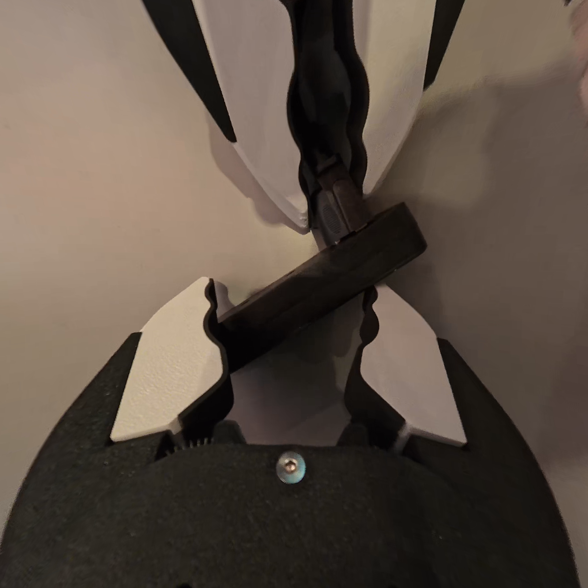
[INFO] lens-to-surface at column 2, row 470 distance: 0.165 m
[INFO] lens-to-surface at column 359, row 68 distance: 0.086 m
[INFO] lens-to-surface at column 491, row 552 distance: 0.040 m
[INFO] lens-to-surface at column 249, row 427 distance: 0.160 m
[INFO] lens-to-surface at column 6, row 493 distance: 0.167 m
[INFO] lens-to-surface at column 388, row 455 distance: 0.051 m
